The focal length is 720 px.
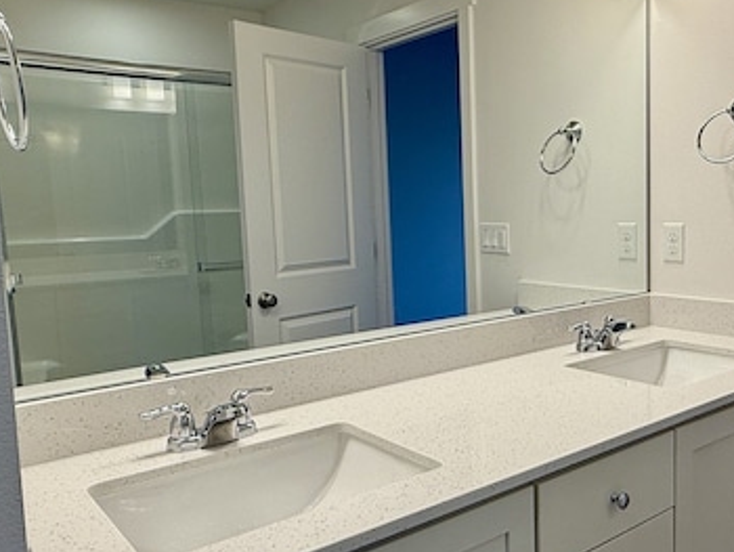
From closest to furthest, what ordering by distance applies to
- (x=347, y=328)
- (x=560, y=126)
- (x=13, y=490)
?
(x=13, y=490), (x=347, y=328), (x=560, y=126)

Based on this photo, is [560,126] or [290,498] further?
[560,126]

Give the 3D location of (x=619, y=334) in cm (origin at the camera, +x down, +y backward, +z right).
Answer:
(18, -207, 76)

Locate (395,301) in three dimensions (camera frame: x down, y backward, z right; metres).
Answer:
(0.06, -1.82, 0.08)

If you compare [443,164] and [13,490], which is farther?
[443,164]

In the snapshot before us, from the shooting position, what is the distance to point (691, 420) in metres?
1.39

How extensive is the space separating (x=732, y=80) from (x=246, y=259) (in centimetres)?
143

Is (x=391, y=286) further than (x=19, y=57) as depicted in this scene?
Yes

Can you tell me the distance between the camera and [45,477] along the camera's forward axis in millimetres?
1253

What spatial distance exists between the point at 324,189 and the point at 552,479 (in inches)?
34.3

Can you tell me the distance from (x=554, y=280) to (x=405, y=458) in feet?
3.40

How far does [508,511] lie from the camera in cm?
113

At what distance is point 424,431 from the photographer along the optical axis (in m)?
1.35

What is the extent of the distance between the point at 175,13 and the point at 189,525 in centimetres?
98

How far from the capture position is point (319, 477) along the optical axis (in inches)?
54.6

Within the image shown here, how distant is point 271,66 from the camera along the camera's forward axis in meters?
1.62

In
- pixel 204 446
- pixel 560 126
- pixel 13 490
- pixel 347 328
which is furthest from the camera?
pixel 560 126

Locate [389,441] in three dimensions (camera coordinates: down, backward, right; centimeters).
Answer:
(30, -131, 4)

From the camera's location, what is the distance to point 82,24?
1.40 meters

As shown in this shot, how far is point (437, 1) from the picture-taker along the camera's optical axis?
5.95 feet

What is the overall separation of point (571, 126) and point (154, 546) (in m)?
1.62

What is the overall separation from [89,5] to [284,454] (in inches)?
35.6

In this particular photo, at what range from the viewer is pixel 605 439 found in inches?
48.6
